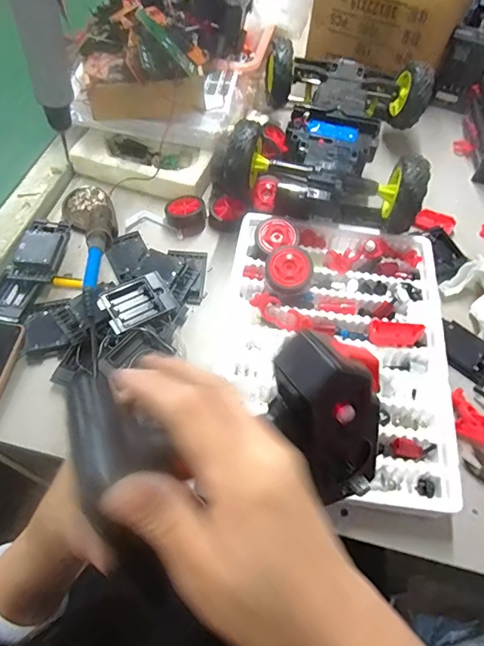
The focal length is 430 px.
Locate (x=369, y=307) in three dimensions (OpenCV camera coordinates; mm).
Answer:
(155, -19, 518)

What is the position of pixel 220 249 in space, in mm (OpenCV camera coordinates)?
(-30, -103, 596)

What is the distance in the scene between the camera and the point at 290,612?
0.544 feet

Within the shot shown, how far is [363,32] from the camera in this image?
71.7cm

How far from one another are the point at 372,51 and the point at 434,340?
1.776ft

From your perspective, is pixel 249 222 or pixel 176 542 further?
pixel 249 222

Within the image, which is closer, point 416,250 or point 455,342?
point 455,342

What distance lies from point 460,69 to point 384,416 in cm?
64.4

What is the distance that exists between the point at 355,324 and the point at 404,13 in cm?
53.1

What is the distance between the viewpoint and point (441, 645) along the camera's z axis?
52.6 centimetres

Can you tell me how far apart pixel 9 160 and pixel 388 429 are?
647 millimetres

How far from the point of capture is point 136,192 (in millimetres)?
647

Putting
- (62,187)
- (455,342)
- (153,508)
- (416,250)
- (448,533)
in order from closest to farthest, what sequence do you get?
(153,508) < (448,533) < (455,342) < (416,250) < (62,187)

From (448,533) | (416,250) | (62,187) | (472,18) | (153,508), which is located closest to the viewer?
(153,508)

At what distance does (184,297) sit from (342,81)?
0.437 meters

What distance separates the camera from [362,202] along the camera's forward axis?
65.1 centimetres

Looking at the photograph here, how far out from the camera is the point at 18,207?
0.593 metres

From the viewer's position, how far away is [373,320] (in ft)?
1.674

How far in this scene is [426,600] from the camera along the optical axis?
0.589 meters

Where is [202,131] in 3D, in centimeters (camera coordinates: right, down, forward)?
(-5.9, -28.3, 62.9)

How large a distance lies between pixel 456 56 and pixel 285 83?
11.87 inches

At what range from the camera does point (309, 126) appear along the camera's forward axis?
61.3 cm

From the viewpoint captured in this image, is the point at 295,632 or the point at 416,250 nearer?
the point at 295,632
